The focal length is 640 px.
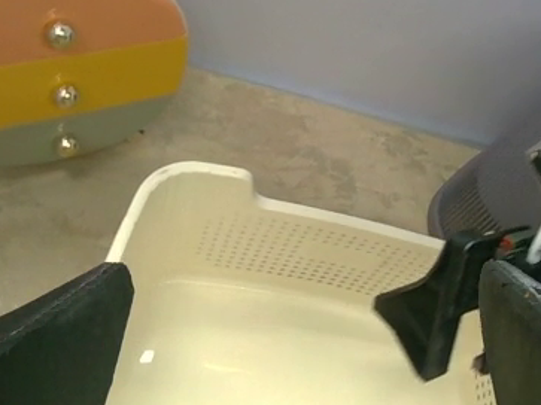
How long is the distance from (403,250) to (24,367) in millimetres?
485

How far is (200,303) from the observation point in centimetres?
64.6

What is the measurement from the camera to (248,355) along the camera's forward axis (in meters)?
0.63

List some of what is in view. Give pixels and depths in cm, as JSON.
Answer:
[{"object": "basket", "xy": [295, 356], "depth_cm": 64.2}]

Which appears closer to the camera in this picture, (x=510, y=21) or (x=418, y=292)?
(x=418, y=292)

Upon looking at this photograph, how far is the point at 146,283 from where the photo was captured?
0.63 metres

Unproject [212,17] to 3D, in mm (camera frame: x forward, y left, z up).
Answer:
(733, 65, 212)

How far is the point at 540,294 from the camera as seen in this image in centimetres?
11.5

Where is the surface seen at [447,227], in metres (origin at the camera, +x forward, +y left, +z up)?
(0.723, -0.204, -0.028)

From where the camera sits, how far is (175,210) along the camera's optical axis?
52.6 centimetres

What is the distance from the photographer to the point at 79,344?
4.79 inches

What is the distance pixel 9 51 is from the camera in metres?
0.51

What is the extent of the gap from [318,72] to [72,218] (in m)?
0.33

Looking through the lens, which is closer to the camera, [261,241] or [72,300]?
[72,300]

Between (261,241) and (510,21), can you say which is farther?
(510,21)

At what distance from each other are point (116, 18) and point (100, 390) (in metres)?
0.44

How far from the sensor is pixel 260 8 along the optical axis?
711 mm

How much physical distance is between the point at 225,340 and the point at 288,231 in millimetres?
143
